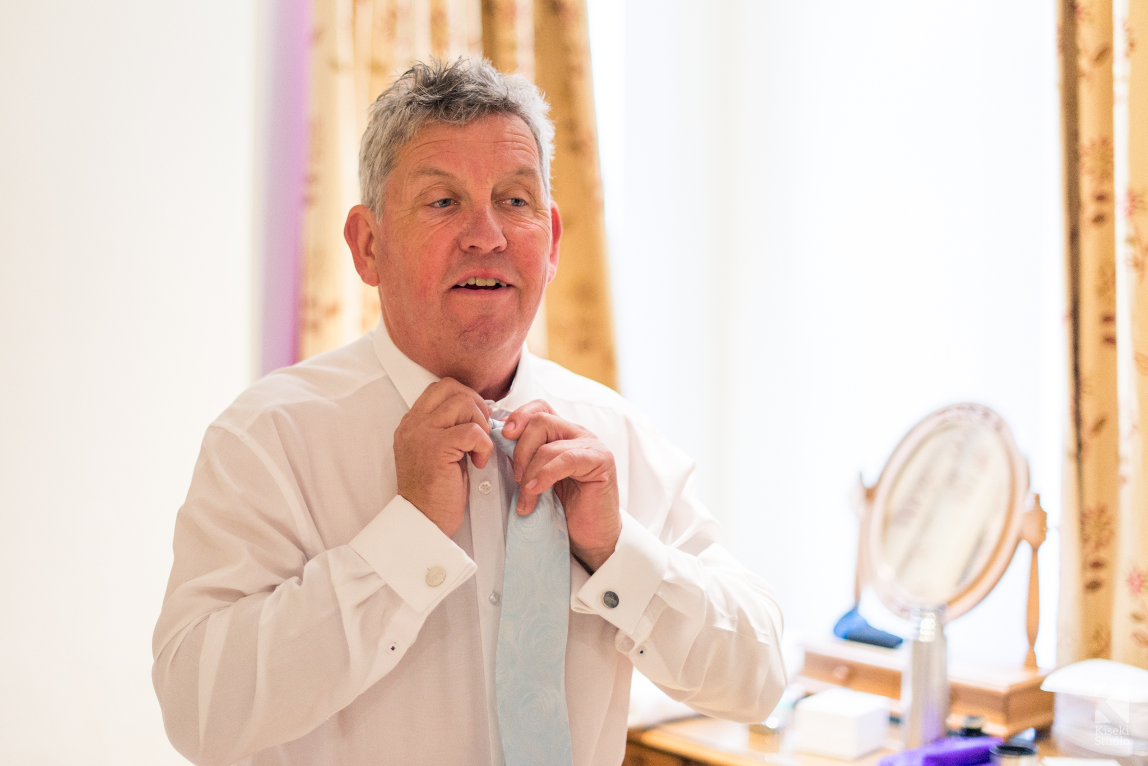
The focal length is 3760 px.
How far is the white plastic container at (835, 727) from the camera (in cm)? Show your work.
Edges: (794, 723), (888, 723)
Actual size ≈ 8.2 cm
Size in the image = 888 − 794 = 94 px
Depth = focal length × actual size ÷ size in the image = 3760 × 8.2 ÷ 94 = 328.0 cm
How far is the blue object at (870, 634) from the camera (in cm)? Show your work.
Edges: (843, 615), (894, 648)
Actual size ≈ 5.5 cm
Size in the image = √((894 − 843)² + (648 − 615)²) = 61 px
Depth = focal length × actual size ÷ size in the image = 3760 × 5.5 ÷ 61 = 339.0 cm
